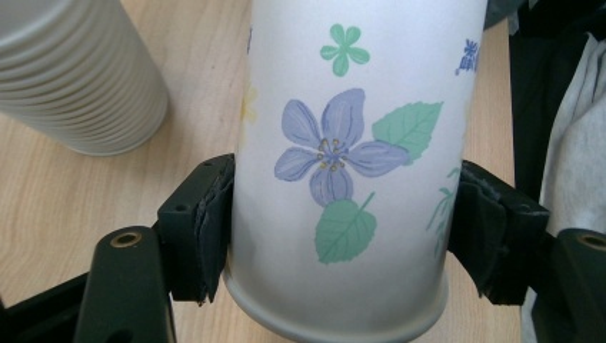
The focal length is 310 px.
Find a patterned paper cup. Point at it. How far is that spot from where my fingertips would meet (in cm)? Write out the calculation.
Where the fingertips would meet: at (329, 192), depth ≈ 11.4 cm
Patterned paper cup: at (356, 105), depth ≈ 6.3 cm
Ahead = object depth - fingertip depth = 6.3 - 11.4 = -5.1 cm
Right of the fingertips ≈ 0.1 cm
Down from the fingertips ≈ -2.1 cm
Straight-line distance = √(ahead² + right² + down²) = √((-5.1)² + 0.1² + (-2.1)²) = 5.5 cm
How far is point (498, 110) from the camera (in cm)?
23.2
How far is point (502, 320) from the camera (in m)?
0.195
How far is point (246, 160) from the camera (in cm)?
7.6
